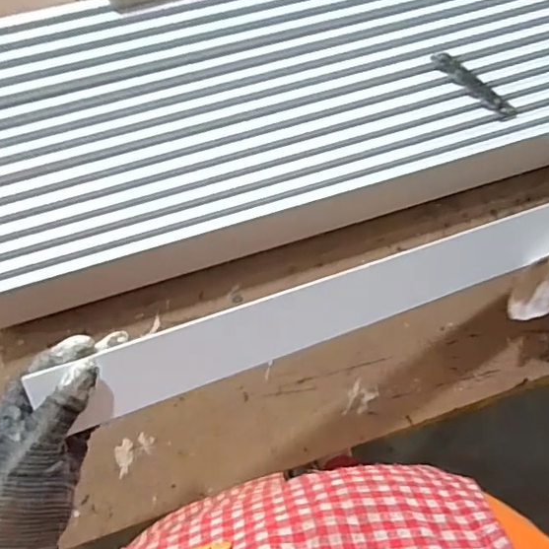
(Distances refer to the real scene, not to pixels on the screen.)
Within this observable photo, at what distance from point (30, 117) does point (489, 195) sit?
18.96 inches

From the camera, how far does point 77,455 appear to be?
1.473 ft

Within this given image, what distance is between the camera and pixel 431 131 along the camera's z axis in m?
0.600

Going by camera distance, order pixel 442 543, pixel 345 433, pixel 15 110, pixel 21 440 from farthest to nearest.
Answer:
pixel 15 110
pixel 345 433
pixel 21 440
pixel 442 543

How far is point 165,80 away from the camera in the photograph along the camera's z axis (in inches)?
24.67

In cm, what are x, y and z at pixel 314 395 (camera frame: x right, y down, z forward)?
(4.2, 12.4, 56.2)

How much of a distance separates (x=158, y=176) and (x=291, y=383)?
25.1 cm

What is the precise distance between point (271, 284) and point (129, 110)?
226mm

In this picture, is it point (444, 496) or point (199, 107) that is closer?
point (444, 496)

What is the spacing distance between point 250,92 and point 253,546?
19.73 inches

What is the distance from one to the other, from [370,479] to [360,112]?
447mm

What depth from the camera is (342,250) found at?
0.607 metres

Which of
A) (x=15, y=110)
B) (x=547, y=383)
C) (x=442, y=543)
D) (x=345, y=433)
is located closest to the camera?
(x=442, y=543)

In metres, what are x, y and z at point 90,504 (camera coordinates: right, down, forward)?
(-0.175, 0.223, 0.546)

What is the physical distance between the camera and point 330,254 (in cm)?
60.5

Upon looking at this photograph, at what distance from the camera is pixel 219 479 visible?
542 mm

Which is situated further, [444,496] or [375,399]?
[375,399]

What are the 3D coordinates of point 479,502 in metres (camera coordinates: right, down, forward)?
(0.093, 0.103, 0.237)

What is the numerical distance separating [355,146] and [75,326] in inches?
13.41

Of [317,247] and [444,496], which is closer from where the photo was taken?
[444,496]

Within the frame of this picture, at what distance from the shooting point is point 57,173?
59.7 cm

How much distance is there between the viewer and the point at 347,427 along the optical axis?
1.823 feet

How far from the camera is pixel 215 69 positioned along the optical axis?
631 mm
